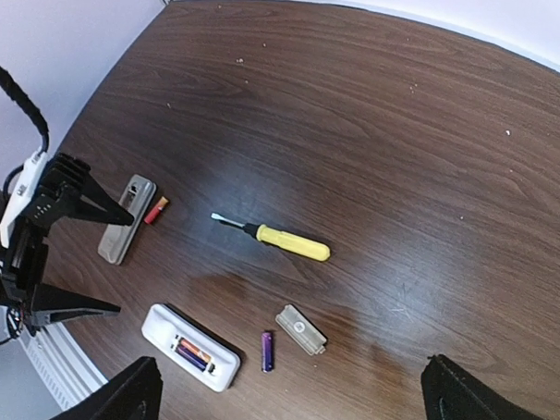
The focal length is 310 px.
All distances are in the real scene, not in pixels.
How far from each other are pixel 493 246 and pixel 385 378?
0.180m

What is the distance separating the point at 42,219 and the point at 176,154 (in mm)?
300

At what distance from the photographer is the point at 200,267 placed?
14.62 inches

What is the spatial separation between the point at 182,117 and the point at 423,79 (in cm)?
36.4

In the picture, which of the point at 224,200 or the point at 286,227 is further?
the point at 224,200

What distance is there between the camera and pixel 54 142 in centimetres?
57.5

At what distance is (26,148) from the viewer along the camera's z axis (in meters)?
0.525

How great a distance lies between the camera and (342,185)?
354 millimetres

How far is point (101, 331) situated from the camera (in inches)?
15.17

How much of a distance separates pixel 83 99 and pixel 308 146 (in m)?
0.573

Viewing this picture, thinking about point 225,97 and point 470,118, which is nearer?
point 470,118

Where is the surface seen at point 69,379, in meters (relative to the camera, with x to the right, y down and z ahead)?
(-0.339, 0.270, 0.374)

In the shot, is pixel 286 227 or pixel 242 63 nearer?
pixel 286 227

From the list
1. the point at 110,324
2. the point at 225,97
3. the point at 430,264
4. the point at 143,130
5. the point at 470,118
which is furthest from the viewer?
the point at 143,130

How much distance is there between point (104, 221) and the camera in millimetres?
268

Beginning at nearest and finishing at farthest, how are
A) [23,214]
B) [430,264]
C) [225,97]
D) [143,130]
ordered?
[23,214] → [430,264] → [225,97] → [143,130]

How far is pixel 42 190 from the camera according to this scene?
144mm

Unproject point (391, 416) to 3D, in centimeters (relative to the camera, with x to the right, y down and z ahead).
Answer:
(11.1, 20.9, 25.5)

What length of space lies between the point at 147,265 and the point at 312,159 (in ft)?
0.851

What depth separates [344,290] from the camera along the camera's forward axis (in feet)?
1.032

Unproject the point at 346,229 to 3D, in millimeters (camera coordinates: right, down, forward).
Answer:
(72, 22, 335)

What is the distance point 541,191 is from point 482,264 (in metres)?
0.122

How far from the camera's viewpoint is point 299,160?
0.380 meters
